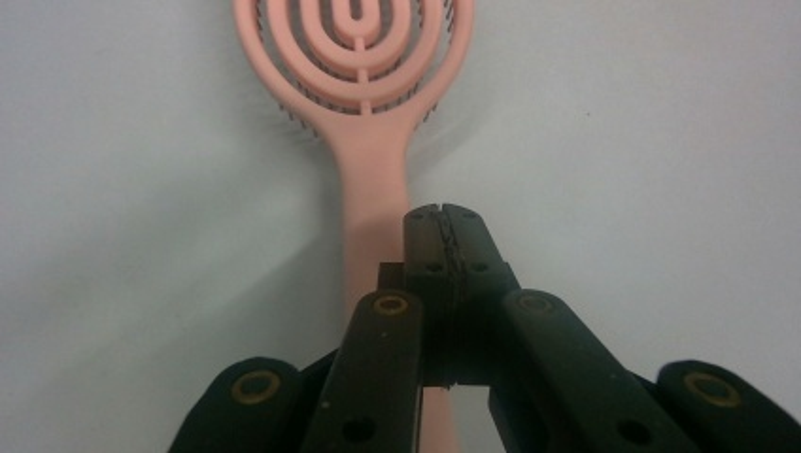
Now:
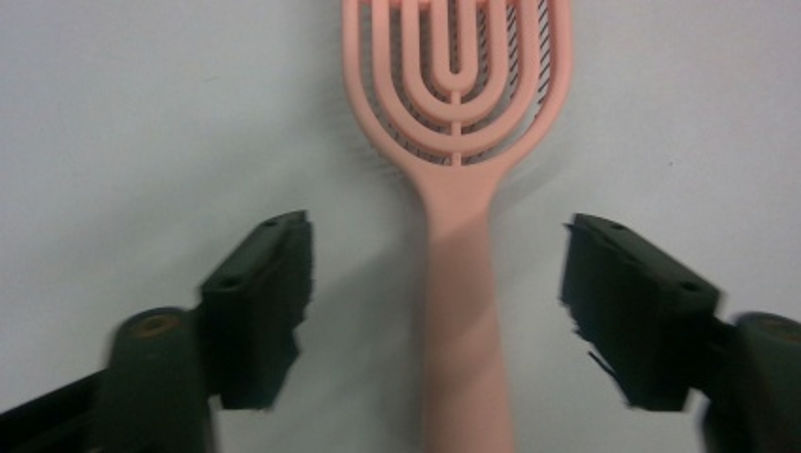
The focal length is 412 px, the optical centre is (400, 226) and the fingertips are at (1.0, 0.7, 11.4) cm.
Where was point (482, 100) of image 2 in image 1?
[387, 44]
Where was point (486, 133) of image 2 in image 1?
[394, 77]
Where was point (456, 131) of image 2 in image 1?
[362, 78]
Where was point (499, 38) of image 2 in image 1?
out of view
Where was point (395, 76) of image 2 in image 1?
[294, 26]
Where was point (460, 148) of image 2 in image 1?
[368, 95]
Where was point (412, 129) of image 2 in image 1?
[316, 78]
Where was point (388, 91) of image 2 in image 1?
[286, 40]
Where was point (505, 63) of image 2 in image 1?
[407, 4]
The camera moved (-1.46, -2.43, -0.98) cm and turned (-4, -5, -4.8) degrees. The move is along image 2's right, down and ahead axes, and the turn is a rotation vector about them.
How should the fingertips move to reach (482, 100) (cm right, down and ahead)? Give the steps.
In image 1: (387, 44)
Lens distortion: small
With the camera's turn undone = (387, 44) rotated by (4, 5, 4.8) degrees = (440, 9)
Disparity in y = 9 − 100 = -91 px
Pixels from centre = 9 − 226 = -217 px
Depth = (focal length × move down − pixels from centre × move ahead) ÷ disparity = (412 × (-2.43) − (-217) × (-0.98)) ÷ (-91) = (-1001.16 − 212.66) ÷ (-91) = -1213.82 ÷ (-91) = 13.3 cm
Right of the camera = (x − centre x) × depth ÷ focal length = (482 − 400) × 13.3 ÷ 412 = 2.6 cm
Down from the camera = (y − centre y) × depth ÷ focal length = (100 − 226) × 13.3 ÷ 412 = -4.1 cm
Offset = (right, down, depth) − fingertips = (2.6, -4.1, 13.3) − (1.0, 0.7, 11.4) = (1.6, -4.8, 1.9) cm
Would closing now pinch that exact spot? no
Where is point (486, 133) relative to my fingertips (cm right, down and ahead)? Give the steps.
In image 1: (394, 77)
Lens distortion: small
With the camera's turn undone = (394, 77) rotated by (4, 5, 4.8) degrees = (444, 44)
Disparity in y = 44 − 133 = -89 px
Pixels from centre = 44 − 226 = -182 px
Depth = (focal length × move down − pixels from centre × move ahead) ÷ disparity = (412 × (-2.43) − (-182) × (-0.98)) ÷ (-89) = (-1001.16 − 178.36) ÷ (-89) = -1179.52 ÷ (-89) = 13.3 cm
Right of the camera = (x − centre x) × depth ÷ focal length = (486 − 400) × 13.3 ÷ 412 = 2.8 cm
Down from the camera = (y − centre y) × depth ÷ focal length = (133 − 226) × 13.3 ÷ 412 = -3.0 cm
Offset = (right, down, depth) − fingertips = (2.8, -3.0, 13.3) − (1.0, 0.7, 11.4) = (1.8, -3.7, 1.9) cm
Would closing now pinch that exact spot? no
